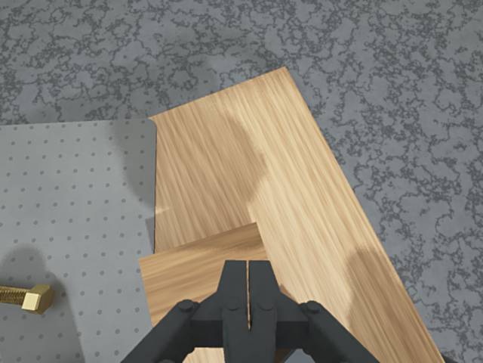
**How much approach distance remains between the fingertips and the bolt near column 29, row 298? Measure in cm.**
4

**To get the bolt near column 29, row 298 straight ahead of the gripper, up or down in its camera view?**
down

**so is the block near column 196, row 268 left of the tool tip or what
Reply YES or NO.**
YES

**In the wrist camera image, what side-to-side and up-down translation aligns the tool tip with the surface at column 333, row 276? Measure in cm. Positive means right and down.**
6, 4

**How far is the surface at column 299, row 185 displaced vertically from the end effector's aim, in the end effector frame? Measure in cm. Positive means down.**
-1

**Sideways adjustment for the bolt near column 29, row 298? Measure in cm. Positive means right.**
-13

**Where does the surface at column 299, row 185 sit, left or right, with respect to the gripper?**
right

**In 3D, how far are the fingertips from the surface at column 244, row 218? Measure in cm.**
8

